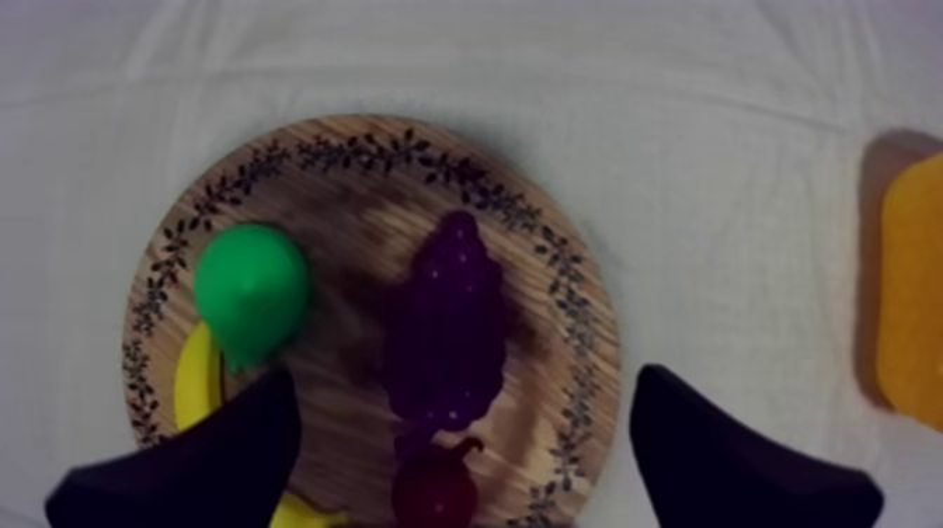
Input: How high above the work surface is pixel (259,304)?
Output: About 4.9cm.
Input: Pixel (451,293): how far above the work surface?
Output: About 4.7cm.
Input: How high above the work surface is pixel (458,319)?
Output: About 4.8cm.
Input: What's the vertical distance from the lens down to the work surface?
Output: About 31.0cm.
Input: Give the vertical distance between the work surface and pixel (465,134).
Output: About 0.0cm.
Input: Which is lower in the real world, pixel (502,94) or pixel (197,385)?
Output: Pixel (502,94).
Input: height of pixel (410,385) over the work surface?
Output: About 4.6cm.
